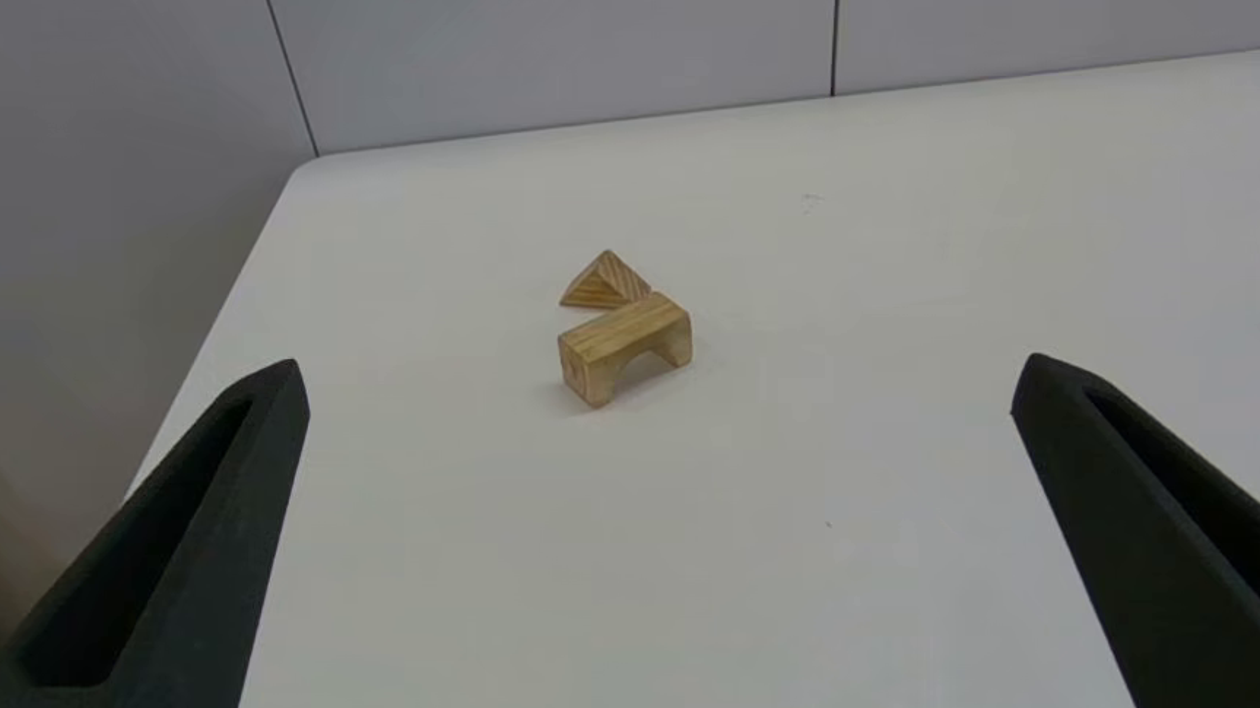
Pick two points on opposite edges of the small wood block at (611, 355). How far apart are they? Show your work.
True size ≈ 6.7 cm
Edges: (564, 378), (689, 319)
Apparent size = √((689 - 564)² + (378 - 319)²) = 138 px
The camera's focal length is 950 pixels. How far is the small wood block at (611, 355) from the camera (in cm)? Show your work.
Depth = focal length · true size / apparent size = 950 · 6.7 / 138 = 46.1 cm
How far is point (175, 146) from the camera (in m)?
0.73
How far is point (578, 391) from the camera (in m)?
0.46
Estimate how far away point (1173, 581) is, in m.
0.09
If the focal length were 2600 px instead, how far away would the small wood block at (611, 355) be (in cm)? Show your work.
Depth = focal length · true size / apparent size = 2600 · 6.7 / 138 = 126.2 cm
